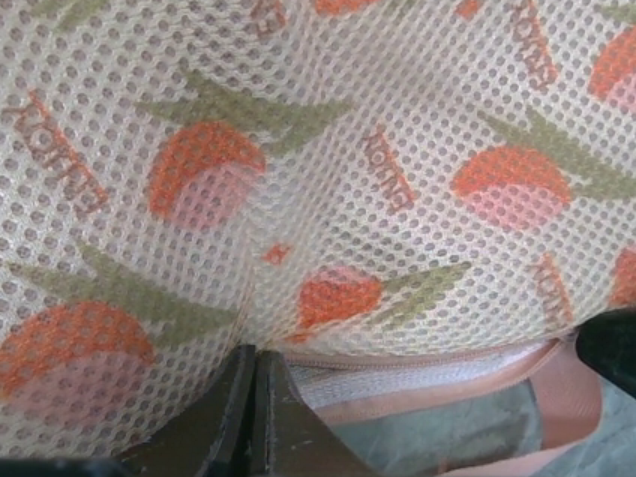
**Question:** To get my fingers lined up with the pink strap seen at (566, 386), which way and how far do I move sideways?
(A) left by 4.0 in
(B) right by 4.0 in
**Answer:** (B)

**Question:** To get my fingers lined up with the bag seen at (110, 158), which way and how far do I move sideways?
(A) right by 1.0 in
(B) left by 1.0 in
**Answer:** (B)

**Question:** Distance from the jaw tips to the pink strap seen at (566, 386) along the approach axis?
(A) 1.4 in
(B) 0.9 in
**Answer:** (B)

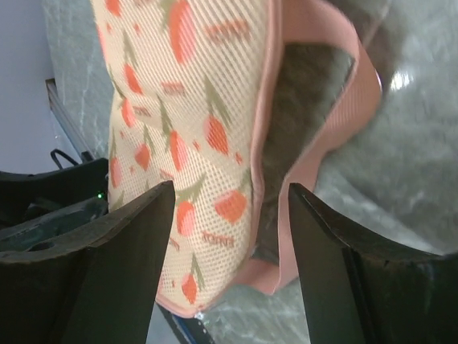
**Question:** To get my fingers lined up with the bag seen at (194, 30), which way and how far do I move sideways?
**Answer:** left by 0.6 in

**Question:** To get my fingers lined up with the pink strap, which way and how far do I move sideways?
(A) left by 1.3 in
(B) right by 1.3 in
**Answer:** (B)

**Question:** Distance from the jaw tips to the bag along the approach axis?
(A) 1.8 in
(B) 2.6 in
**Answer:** (A)

